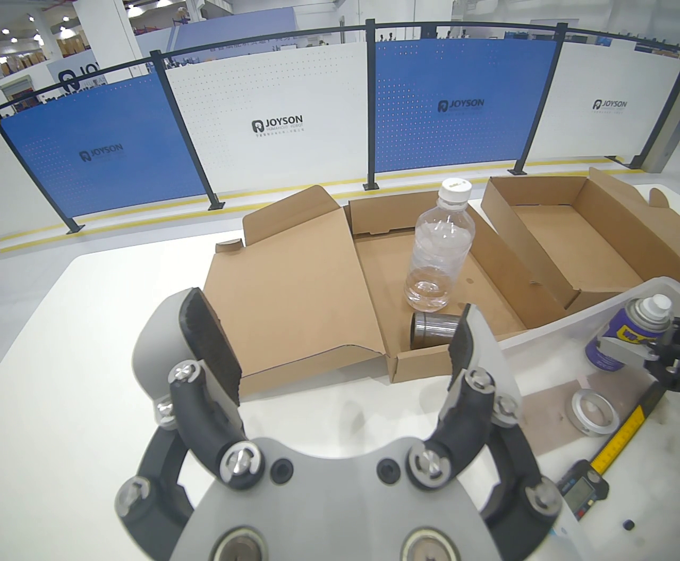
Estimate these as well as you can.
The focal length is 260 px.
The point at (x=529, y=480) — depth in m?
0.06
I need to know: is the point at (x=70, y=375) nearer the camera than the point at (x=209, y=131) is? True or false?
true
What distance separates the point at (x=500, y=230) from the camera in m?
0.47
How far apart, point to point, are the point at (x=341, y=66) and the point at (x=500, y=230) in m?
1.93
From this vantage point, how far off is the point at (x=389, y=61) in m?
1.71
